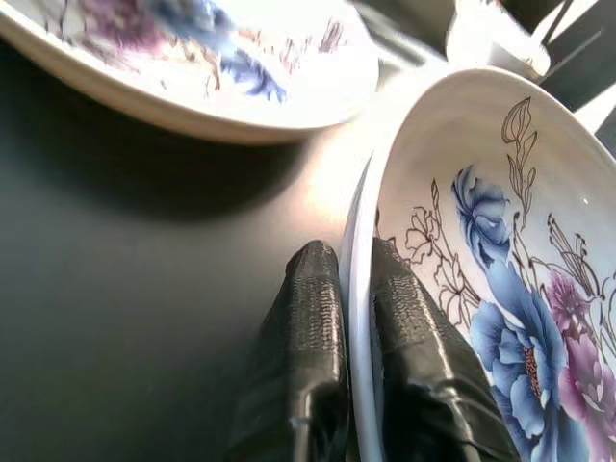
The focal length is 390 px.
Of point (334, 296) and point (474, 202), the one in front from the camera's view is point (334, 296).
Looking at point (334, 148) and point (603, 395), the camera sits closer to point (603, 395).
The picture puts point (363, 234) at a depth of 3.1 inches.
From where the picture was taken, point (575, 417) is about 5.5 inches away.
